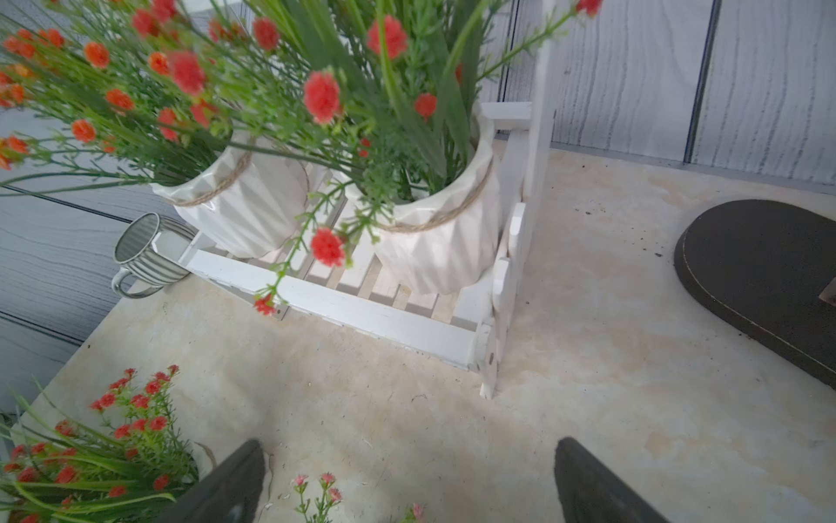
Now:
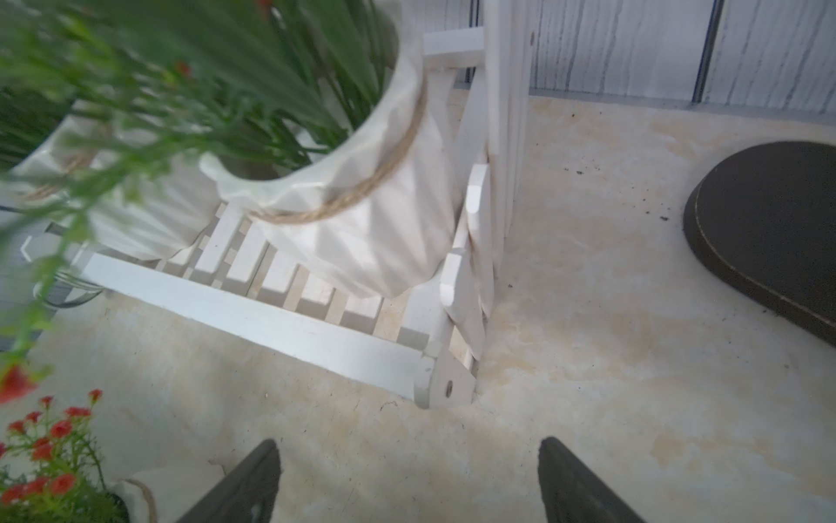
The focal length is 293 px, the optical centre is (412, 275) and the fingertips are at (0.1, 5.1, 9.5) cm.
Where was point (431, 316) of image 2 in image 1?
[477, 307]
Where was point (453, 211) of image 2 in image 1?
[498, 234]
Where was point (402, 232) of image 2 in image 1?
[468, 244]
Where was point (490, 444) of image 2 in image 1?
[508, 434]
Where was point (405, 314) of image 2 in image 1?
[455, 307]
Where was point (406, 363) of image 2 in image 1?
[462, 340]
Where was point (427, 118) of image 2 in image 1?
[492, 173]
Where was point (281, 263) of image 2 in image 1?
[356, 266]
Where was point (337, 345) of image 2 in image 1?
[405, 325]
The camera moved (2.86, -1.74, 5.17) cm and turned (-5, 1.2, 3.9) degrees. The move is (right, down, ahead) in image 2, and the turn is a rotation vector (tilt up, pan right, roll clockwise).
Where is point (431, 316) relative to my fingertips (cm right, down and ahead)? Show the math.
In image 1: (477, 307)
Lens distortion: small
Without the rotation = (477, 307) rotated by (5, -1.2, -3.9) degrees = (471, 277)
Parallax in x = 471 - 431 = 40 px
Pixels from centre = 471 - 412 = 59 px
Depth = (focal length * move right - pixels from centre * move ahead) / parallax = (293 * 2.86 - 59 * 5.17) / 40 = (837.98 - 305.03) / 40 = 532.95 / 40 = 13.3 cm
Right of the camera ~ 0.9 cm
Down from the camera ~ 1.7 cm
From the fingertips = (right, down, depth) - fingertips = (0.9, 1.7, 13.3) - (0.1, 5.1, 9.5) = (0.8, -3.4, 3.8) cm
Between the fingers? no
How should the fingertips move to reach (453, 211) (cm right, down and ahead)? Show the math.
In image 1: (498, 234)
Lens distortion: small
Without the rotation = (498, 234) rotated by (5, -1.2, -3.9) degrees = (489, 202)
Parallax in x = 489 - 453 = 36 px
Pixels from centre = 489 - 412 = 77 px
Depth = (focal length * move right - pixels from centre * move ahead) / parallax = (293 * 2.86 - 77 * 5.17) / 36 = (837.98 - 398.09) / 36 = 439.89 / 36 = 12.2 cm
Right of the camera ~ 1.7 cm
Down from the camera ~ -2.5 cm
From the fingertips = (right, down, depth) - fingertips = (1.7, -2.5, 12.2) - (0.1, 5.1, 9.5) = (1.6, -7.6, 2.7) cm
Between the fingers? no
